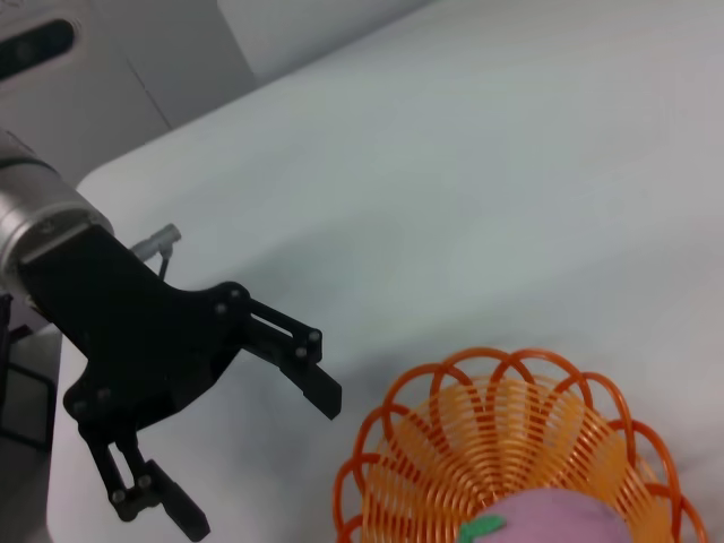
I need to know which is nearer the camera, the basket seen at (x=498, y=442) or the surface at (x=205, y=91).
the basket seen at (x=498, y=442)
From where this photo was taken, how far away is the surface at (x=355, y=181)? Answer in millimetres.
519 mm
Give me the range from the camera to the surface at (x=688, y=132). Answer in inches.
16.8 in
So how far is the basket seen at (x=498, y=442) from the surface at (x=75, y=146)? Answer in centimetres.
97.7 cm
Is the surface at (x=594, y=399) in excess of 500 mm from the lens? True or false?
false
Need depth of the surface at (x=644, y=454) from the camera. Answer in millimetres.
292 mm
